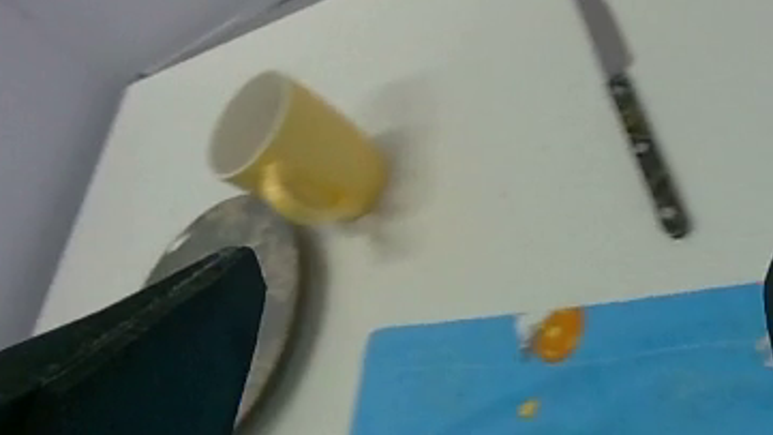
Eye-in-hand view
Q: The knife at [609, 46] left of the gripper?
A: No.
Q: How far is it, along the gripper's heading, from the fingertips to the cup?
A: 260 mm.
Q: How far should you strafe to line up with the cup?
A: Left: 143 mm.
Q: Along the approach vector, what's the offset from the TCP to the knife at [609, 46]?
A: 304 mm.
